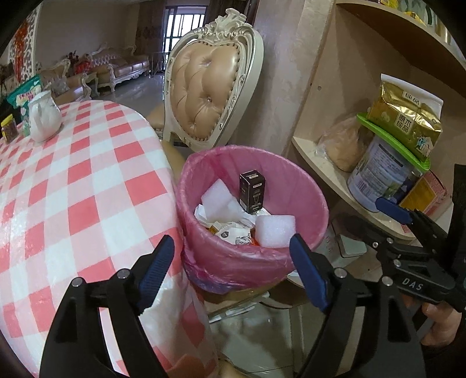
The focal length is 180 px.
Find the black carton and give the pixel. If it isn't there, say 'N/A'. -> (252, 195)
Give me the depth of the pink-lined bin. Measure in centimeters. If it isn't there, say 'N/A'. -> Around 19 cm
